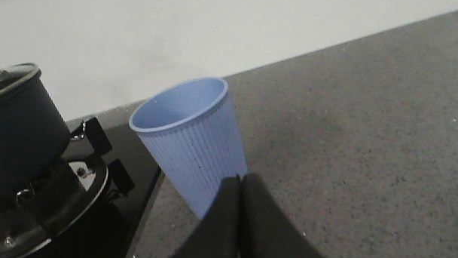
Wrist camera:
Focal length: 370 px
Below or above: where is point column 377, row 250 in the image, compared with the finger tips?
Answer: below
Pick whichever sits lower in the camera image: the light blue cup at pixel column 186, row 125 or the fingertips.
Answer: the fingertips
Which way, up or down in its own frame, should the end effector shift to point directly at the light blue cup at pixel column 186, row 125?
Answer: down
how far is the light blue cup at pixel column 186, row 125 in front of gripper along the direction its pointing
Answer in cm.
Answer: 13.7
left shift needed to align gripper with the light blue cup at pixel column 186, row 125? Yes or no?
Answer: yes
